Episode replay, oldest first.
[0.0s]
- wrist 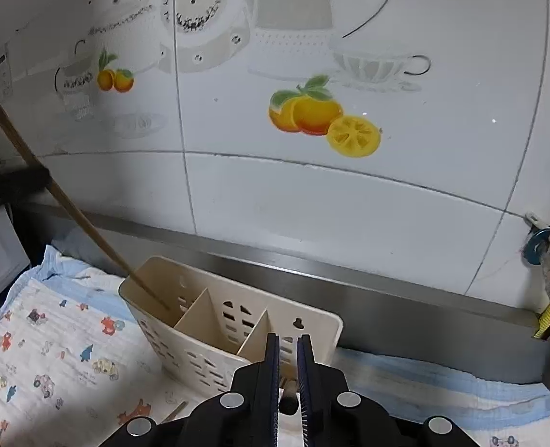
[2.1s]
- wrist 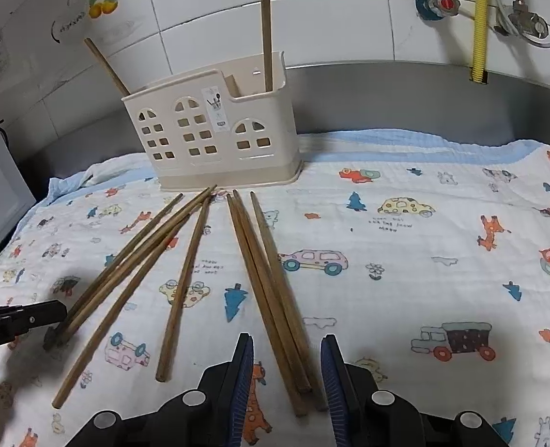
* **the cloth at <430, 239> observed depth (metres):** 0.227
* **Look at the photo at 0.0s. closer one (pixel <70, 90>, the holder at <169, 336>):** holder at <169, 336>
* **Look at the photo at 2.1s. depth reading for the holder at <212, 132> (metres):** 0.314
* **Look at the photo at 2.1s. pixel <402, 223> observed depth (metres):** 0.247
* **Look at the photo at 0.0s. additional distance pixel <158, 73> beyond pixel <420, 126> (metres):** 0.052
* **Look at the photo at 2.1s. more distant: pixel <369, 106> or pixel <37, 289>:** pixel <369, 106>
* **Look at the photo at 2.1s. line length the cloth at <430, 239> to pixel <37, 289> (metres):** 0.444
